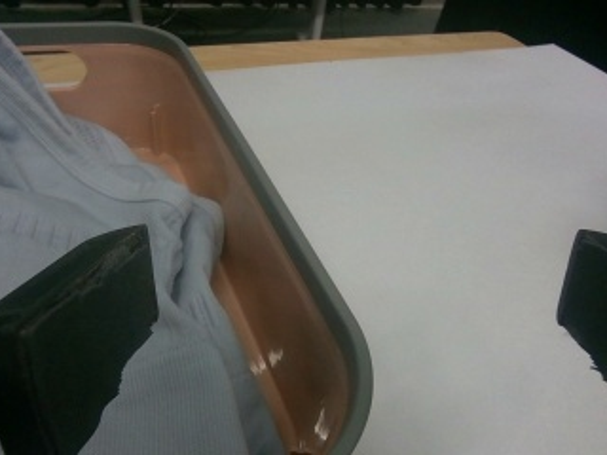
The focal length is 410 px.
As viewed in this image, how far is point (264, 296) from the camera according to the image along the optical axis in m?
0.189

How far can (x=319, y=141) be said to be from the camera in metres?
0.352

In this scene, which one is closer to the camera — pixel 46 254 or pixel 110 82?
pixel 46 254

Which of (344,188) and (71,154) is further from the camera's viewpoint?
(344,188)

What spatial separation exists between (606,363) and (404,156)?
295 mm

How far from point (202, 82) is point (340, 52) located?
35.7 cm

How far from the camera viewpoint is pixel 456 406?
0.677ft

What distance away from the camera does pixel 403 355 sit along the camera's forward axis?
0.223 m

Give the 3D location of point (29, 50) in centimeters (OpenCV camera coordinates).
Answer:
(-15.5, -10.0, 23.7)

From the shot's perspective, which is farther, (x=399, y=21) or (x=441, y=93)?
(x=399, y=21)

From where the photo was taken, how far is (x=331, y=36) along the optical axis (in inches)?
80.91

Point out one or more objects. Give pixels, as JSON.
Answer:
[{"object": "garment", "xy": [31, 190]}]

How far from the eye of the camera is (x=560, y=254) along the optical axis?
11.63 inches

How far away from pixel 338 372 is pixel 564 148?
0.388 meters

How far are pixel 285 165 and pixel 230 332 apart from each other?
0.587ft

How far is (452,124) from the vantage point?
1.324ft

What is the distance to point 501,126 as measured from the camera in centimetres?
41.6

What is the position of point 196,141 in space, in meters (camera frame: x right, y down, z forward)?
(-0.063, -0.051, 0.245)
